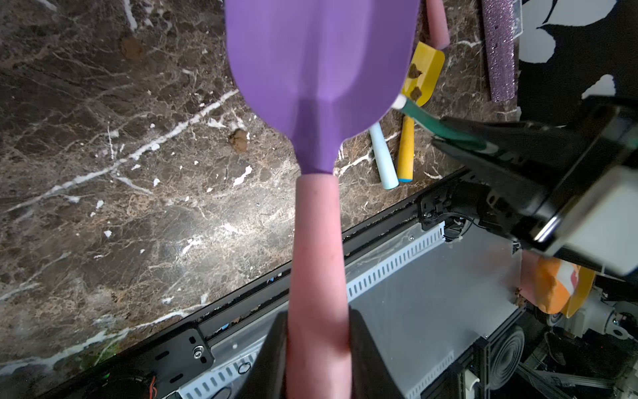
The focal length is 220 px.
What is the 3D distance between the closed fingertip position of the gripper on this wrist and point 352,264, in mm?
310

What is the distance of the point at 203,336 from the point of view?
304 mm

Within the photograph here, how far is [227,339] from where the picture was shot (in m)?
0.319

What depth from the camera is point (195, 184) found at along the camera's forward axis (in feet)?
0.873

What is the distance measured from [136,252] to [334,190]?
0.906ft

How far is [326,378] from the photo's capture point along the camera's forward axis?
6.8cm

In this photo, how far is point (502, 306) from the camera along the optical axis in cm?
68.3

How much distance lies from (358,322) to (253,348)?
0.333 m

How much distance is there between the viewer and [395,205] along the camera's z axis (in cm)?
41.5

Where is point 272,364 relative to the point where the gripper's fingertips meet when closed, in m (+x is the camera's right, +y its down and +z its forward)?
(-0.011, -0.007, -0.035)

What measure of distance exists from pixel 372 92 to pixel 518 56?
2.317 ft

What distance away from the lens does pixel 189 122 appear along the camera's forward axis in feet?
0.827

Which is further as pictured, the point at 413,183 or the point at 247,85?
the point at 413,183

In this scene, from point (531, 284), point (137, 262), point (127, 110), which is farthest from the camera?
point (531, 284)

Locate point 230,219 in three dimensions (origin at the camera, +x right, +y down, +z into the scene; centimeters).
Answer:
(-10.8, 3.2, 29.2)

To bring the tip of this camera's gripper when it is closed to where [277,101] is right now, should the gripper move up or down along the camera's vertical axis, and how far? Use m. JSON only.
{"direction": "up", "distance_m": 0.084}

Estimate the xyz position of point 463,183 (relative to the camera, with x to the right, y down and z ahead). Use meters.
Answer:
(0.301, -0.019, 0.448)

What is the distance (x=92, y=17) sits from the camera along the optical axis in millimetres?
204

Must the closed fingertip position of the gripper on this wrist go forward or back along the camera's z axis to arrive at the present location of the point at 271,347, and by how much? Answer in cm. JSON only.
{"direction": "back", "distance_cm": 2.8}

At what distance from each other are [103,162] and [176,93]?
0.099 m

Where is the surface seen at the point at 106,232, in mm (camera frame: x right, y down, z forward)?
(-221, 39, 239)

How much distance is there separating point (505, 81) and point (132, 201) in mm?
634

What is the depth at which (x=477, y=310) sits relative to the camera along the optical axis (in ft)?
2.032

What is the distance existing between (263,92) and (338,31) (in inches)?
1.48

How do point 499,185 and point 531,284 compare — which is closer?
point 499,185

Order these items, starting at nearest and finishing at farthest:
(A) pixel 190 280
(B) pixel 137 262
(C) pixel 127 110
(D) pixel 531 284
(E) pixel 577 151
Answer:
(E) pixel 577 151, (C) pixel 127 110, (B) pixel 137 262, (A) pixel 190 280, (D) pixel 531 284

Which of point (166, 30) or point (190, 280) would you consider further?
point (190, 280)
